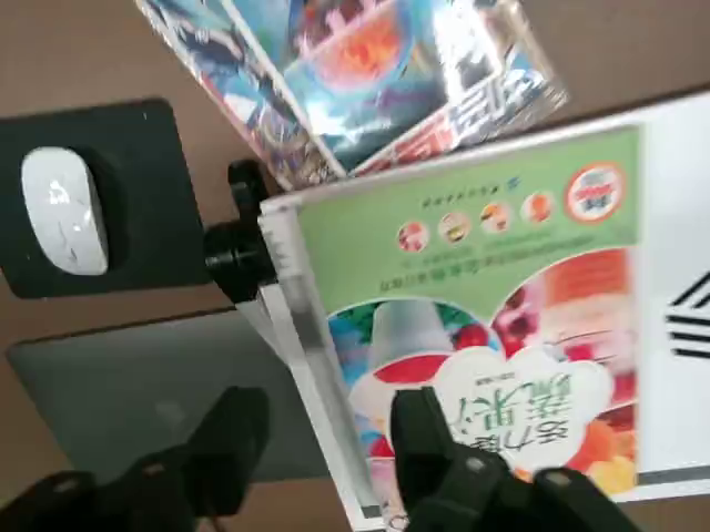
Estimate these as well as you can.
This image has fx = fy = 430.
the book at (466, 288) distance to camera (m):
0.229
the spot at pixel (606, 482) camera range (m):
0.282
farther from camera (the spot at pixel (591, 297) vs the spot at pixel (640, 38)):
spot at pixel (640, 38)
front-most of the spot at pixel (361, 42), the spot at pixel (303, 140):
spot at pixel (361, 42)
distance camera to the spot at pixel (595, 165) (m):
0.210
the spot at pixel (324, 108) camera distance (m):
0.298
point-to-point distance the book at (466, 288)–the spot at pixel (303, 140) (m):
0.185
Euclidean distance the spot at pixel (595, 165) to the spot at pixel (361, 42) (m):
0.175
